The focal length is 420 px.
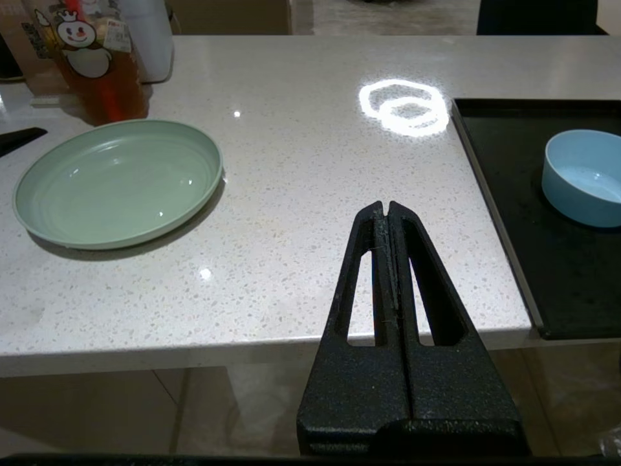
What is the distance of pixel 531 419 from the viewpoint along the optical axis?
3.609 feet

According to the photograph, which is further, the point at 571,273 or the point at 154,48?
the point at 154,48

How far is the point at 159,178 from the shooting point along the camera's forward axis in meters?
0.482

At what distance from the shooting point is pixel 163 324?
1.182 feet

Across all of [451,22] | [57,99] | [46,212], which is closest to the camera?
[46,212]

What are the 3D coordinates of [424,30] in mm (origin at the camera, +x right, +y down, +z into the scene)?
(764, -1351, 2781)

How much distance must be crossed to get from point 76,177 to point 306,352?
0.328 meters

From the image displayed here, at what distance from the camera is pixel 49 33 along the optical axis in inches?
18.28

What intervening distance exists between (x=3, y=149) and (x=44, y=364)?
0.300m

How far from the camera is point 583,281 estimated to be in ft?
1.177

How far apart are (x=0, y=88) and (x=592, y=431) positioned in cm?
147.5

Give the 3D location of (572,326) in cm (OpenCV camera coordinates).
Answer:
(21.4, 7.7, 32.6)

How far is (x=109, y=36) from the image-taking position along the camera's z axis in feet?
1.567

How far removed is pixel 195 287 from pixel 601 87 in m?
0.667

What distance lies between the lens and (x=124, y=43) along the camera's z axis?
496 millimetres

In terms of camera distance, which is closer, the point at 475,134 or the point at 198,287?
the point at 198,287

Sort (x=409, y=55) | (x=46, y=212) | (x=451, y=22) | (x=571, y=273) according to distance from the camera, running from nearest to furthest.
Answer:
(x=571, y=273)
(x=46, y=212)
(x=409, y=55)
(x=451, y=22)

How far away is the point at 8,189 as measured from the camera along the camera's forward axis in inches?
19.22

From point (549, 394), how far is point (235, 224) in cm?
114.4

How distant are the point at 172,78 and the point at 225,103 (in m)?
0.117

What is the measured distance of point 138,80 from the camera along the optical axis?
1.762 feet

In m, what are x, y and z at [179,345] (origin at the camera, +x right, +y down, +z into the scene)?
(-0.104, 0.090, 0.347)

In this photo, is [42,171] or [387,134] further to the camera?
[387,134]
